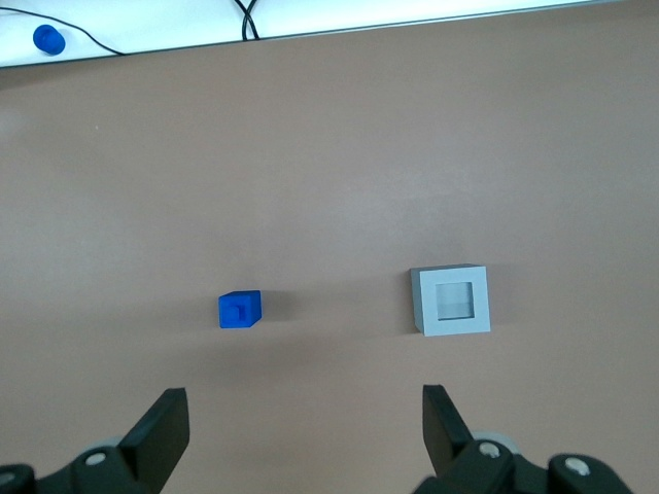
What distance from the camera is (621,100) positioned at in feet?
1.998

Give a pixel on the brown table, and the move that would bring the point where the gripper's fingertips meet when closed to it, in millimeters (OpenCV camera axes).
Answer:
[331,165], offset (5, -183, 469)

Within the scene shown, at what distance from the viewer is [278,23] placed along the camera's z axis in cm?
62.2

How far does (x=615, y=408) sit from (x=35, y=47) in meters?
1.085

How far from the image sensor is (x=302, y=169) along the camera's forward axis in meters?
0.625

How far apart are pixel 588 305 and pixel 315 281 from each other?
0.428 metres

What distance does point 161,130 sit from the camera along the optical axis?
0.631 meters

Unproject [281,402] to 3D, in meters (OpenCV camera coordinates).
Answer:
(-0.084, 0.248, 0.631)

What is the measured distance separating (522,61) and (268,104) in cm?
40.3

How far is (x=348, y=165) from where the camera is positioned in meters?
0.623

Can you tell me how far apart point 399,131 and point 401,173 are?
66mm

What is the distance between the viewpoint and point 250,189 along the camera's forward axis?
62.8 centimetres

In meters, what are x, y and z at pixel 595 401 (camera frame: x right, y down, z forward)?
(0.410, 0.242, 0.616)

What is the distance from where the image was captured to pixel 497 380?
620 mm

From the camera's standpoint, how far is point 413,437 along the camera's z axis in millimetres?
626
